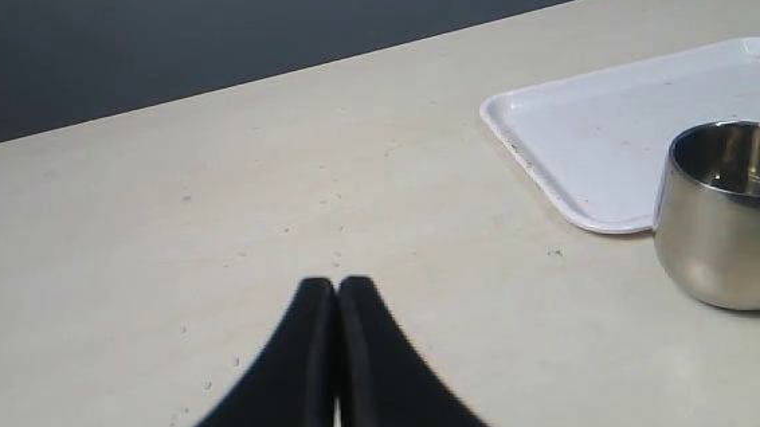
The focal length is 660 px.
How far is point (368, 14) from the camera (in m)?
0.930
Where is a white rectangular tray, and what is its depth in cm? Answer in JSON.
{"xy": [612, 134], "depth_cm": 50.6}
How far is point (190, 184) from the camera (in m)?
0.549
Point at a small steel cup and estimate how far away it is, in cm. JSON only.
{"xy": [712, 211], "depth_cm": 32.4}
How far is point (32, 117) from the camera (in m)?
0.914
